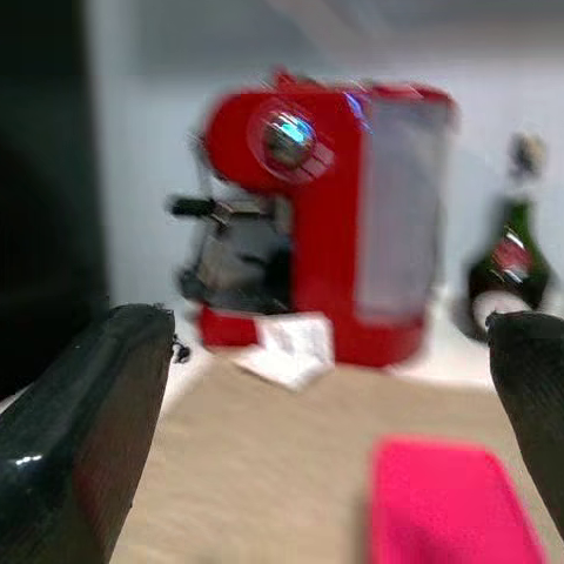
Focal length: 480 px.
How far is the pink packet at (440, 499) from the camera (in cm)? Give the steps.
True size ~ 6.3 cm
Opposite edges: (370, 499), (518, 499)
Apparent size = 518 - 370 = 148 px
Distance from the camera = focal length * true size / apparent size = 480 * 6.3 / 148 = 20.4 cm
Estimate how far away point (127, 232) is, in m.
0.814
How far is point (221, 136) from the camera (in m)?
0.476
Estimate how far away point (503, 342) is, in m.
0.095
